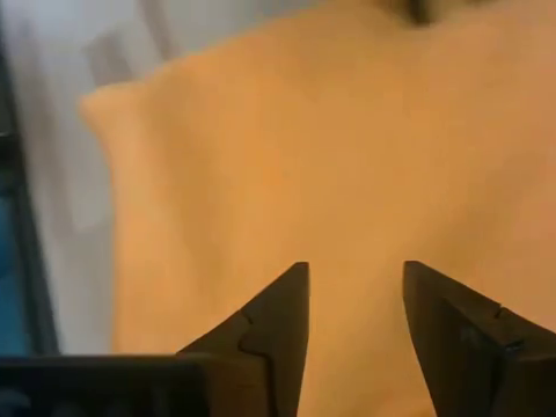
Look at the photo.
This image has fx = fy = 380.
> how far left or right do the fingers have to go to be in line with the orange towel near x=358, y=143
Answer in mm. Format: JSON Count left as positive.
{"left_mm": -6}
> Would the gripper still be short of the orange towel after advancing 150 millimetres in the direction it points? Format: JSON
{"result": false}
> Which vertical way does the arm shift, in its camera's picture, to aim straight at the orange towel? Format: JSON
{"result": "up"}
